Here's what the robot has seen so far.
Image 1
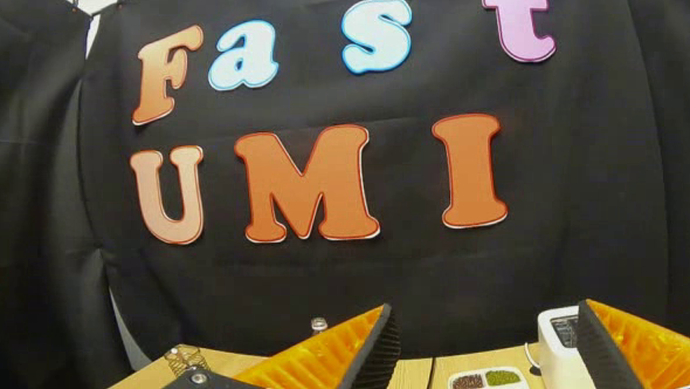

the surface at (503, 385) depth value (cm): 62.0
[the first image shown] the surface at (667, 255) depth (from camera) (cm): 74.2
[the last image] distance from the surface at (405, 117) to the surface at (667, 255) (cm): 85.1
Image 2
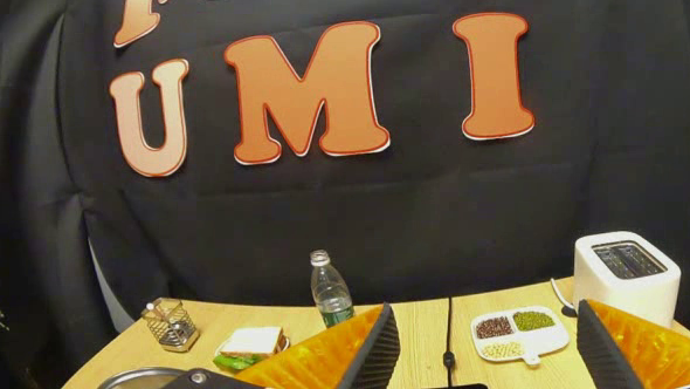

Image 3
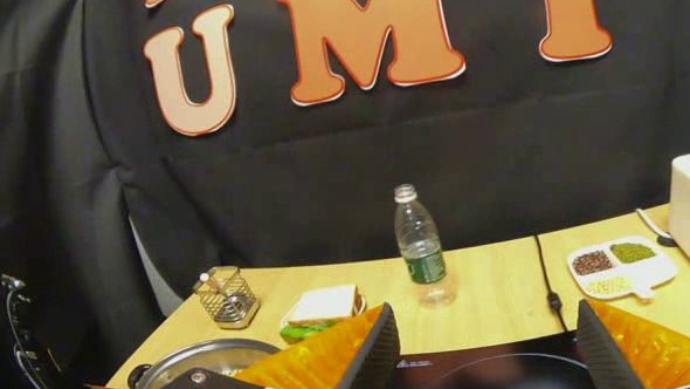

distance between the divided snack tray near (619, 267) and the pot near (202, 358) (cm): 67.7
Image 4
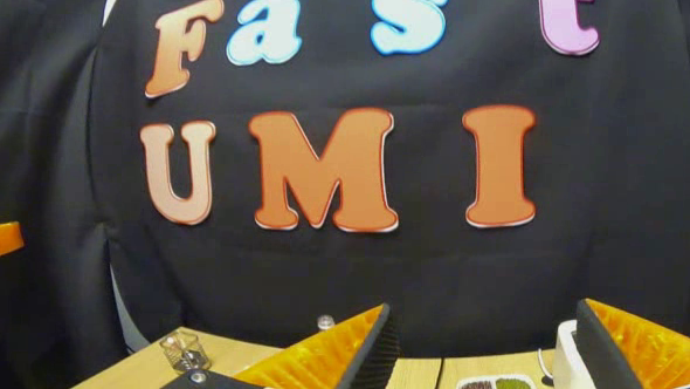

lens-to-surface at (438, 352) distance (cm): 88.9
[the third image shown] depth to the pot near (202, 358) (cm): 51.3
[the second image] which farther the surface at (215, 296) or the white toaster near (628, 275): surface at (215, 296)
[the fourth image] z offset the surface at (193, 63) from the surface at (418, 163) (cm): 14.2
